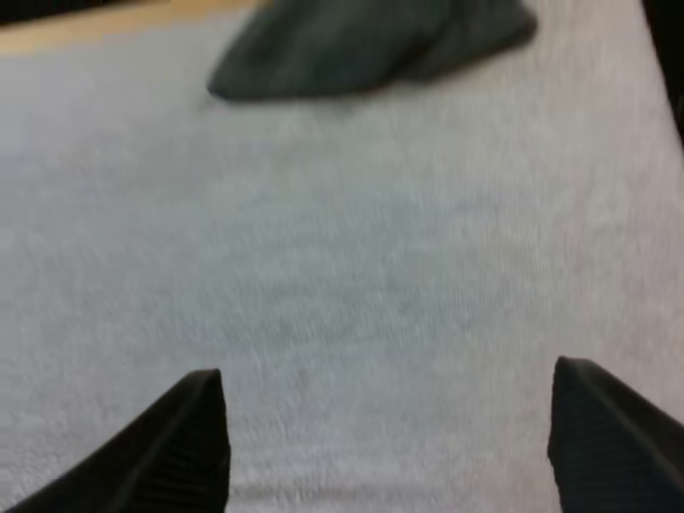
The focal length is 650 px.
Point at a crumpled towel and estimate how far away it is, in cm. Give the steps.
Pixel: (363, 44)
Edge pixels: (227, 50), (500, 50)
Apparent span = 500 - 227 = 273 px
Real span ~ 23.4 cm
Distance = focal length * real span / apparent span = 650 * 23.4 / 273 = 55.7 cm
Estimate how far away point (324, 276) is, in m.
0.483
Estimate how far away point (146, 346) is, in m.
0.487
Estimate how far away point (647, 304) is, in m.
0.421
